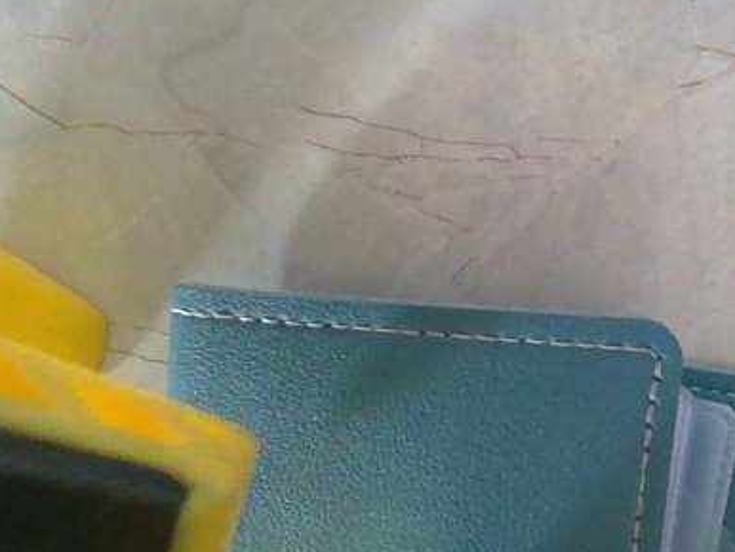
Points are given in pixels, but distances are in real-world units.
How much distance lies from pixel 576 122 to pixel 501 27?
16mm

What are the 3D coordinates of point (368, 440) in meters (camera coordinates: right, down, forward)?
(0.000, 0.021, 0.092)

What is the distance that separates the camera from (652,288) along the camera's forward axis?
0.099 m

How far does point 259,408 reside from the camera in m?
0.096

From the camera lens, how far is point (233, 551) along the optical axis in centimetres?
9.6

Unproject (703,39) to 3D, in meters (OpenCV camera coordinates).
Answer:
(0.043, -0.031, 0.095)

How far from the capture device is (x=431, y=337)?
90 millimetres

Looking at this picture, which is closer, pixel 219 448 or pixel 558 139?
pixel 219 448

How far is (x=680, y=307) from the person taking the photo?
9.8 centimetres

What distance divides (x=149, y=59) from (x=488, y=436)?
7.2 cm

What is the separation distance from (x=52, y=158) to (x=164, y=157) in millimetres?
18

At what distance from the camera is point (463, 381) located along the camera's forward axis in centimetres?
9.0

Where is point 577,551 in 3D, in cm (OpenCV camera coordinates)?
(2.6, 3.4, 8.7)

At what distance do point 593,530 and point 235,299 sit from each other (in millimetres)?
53

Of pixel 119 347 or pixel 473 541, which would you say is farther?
pixel 119 347

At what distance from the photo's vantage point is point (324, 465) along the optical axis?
3.69 inches

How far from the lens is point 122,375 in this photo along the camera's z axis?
0.389 feet

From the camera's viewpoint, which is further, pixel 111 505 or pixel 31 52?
pixel 31 52

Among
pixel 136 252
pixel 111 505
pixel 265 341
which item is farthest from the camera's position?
pixel 136 252

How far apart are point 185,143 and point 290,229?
20mm

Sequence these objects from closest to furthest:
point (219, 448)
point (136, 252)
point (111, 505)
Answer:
1. point (111, 505)
2. point (219, 448)
3. point (136, 252)

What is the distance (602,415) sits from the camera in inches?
3.40

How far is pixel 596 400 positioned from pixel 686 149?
0.036 m
